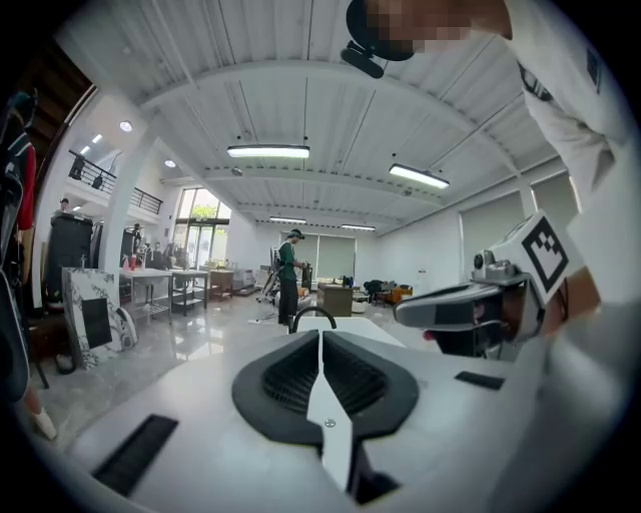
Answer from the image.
Question: distance from camera to the spot at column 217, row 324? [meters]
Answer: 2.22 m

Question: Is the spot at column 349, row 185 out past 5.7 m from the camera? Answer yes or no.
Answer: no

Question: I want to know how far the spot at column 460, row 267 is from the camera. [meters]
Answer: 2.87 m

Question: How far is the spot at column 220, row 239 from where the picture was taken? [meters]
Answer: 5.01 m

Question: distance from camera to the spot at column 428, row 220? [meters]
Answer: 4.01 m

